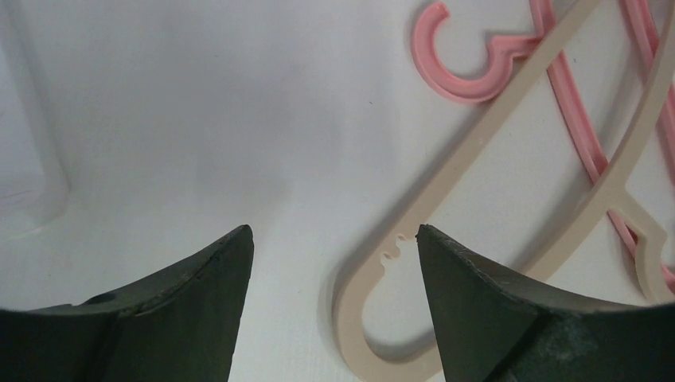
Query: Which way, and how far, should the hand shift sideways to be centered on the pink hook at x=509, y=48? Tell me briefly.
Result: Best guess: 133 mm to the right.
Query: How far do the fingertips need to slide left or right to match up with the beige hook at x=348, y=313? Reply in plain English.
Result: Roughly 7 mm to the right for the beige hook at x=348, y=313.
Query: Need depth of the beige hook at x=348, y=313 from the camera. Tell me briefly.
Result: Approximately 198 mm.
Query: How far ahead, along the approach direction, is the pink hook at x=509, y=48 from the gripper fingers? Tell me briefly.
Result: Approximately 169 mm.
